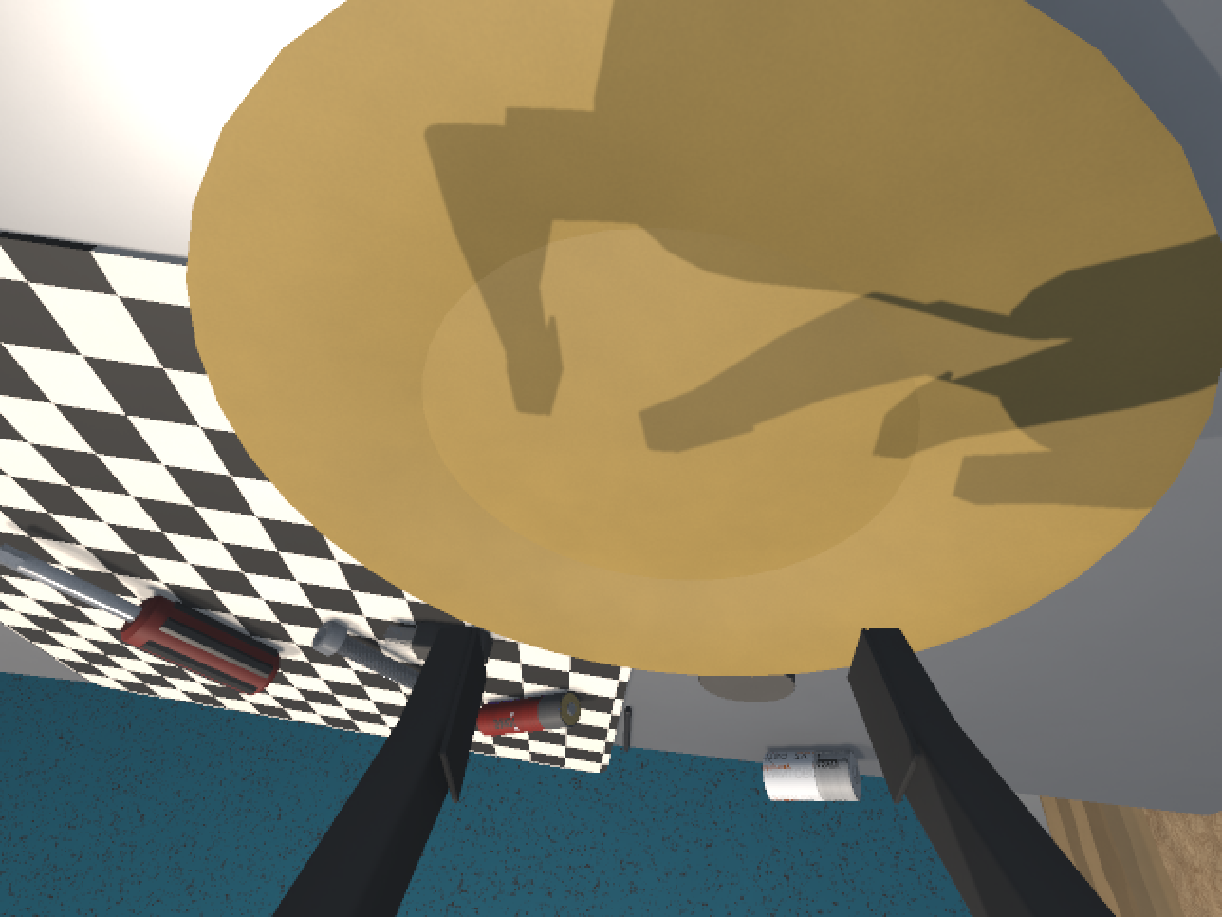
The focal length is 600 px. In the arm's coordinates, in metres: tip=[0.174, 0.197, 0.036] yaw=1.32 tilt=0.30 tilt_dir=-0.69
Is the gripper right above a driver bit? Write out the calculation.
Driver bit: at (627, 728)
Going straight down, the gripper lands at: (685, 456)
Offset right in the image ≈ -0.016 m
Offset up in the image ≈ -0.253 m
Image right, in the arm's axes = (cos(yaw), sin(yaw)) = (cos(1.32), sin(1.32)) = (0.248, 0.969)
Image up, in the arm's axes = (-sin(yaw), cos(yaw)) = (-0.969, 0.248)
Move = offset right × image right + offset up × image up = -0.016 × (0.248, 0.969) + (-0.253) × (-0.969, 0.248) = (0.241, -0.078) m
Target = tip + move = (0.174, 0.197) + (0.241, -0.078) = (0.415, 0.119) m
Length of the move = √(0.241² + (-0.078)²) = 0.253 m
Lined up (within 0.02 m)? 0.253 ≥ 0.02, so no
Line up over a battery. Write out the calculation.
Battery: at (530, 714)
Going straight down, the gripper lands at: (685, 456)
Offset right in the image ≈ -0.069 m
Offset up in the image ≈ -0.214 m
Image right, in the arm's axes = (cos(yaw), sin(yaw)) = (cos(1.32), sin(1.32)) = (0.248, 0.969)
Image up, in the arm's axes = (-sin(yaw), cos(yaw)) = (-0.969, 0.248)
Move = offset right × image right + offset up × image up = -0.069 × (0.248, 0.969) + (-0.214) × (-0.969, 0.248) = (0.190, -0.120) m
Target = tip + move = (0.174, 0.197) + (0.190, -0.120) = (0.364, 0.077) m
Length of the move = √(0.190² + (-0.120)²) = 0.225 m
Lined up before moving (within 0.02 m)? 0.225 ≥ 0.02, so no
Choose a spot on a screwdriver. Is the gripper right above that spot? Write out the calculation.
Screwdriver: at (166, 629)
Going straight down, the gripper lands at: (685, 456)
Offset right in the image ≈ -0.247 m
Offset up in the image ≈ -0.151 m
Image right, in the arm's axes = (cos(yaw), sin(yaw)) = (cos(1.32), sin(1.32)) = (0.248, 0.969)
Image up, in the arm's axes = (-sin(yaw), cos(yaw)) = (-0.969, 0.248)
Move = offset right × image right + offset up × image up = -0.247 × (0.248, 0.969) + (-0.151) × (-0.969, 0.248) = (0.085, -0.277) m
Target = tip + move = (0.174, 0.197) + (0.085, -0.277) = (0.259, -0.080) m
Length of the move = √(0.085² + (-0.277)²) = 0.290 m
Lined up (within 0.02 m)? 0.290 ≥ 0.02, so no
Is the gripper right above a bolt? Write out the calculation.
Bolt: at (363, 654)
Going straight down, the gripper lands at: (685, 456)
Offset right in the image ≈ -0.154 m
Offset up in the image ≈ -0.170 m
Image right, in the arm's axes = (cos(yaw), sin(yaw)) = (cos(1.32), sin(1.32)) = (0.248, 0.969)
Image up, in the arm's axes = (-sin(yaw), cos(yaw)) = (-0.969, 0.248)
Move = offset right × image right + offset up × image up = -0.154 × (0.248, 0.969) + (-0.170) × (-0.969, 0.248) = (0.127, -0.191) m
Target = tip + move = (0.174, 0.197) + (0.127, -0.191) = (0.301, 0.006) m
Length of the move = √(0.127² + (-0.191)²) = 0.229 m
Lined up (within 0.02 m)? 0.229 ≥ 0.02, so no
